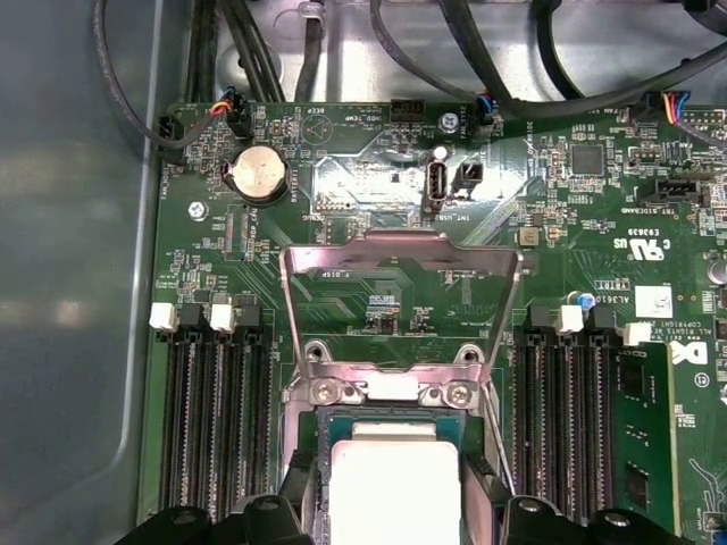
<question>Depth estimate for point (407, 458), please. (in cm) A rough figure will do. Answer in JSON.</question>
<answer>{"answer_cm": 15}</answer>
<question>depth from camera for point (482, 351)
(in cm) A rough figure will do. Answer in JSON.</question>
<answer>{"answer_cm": 16}</answer>
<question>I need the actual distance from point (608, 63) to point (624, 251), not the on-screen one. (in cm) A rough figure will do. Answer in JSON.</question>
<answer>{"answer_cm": 8}</answer>
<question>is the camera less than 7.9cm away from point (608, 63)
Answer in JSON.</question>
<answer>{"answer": false}</answer>
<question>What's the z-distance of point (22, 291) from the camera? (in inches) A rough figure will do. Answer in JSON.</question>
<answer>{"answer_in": 4}</answer>
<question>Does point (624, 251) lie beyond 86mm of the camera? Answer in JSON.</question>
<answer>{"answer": true}</answer>
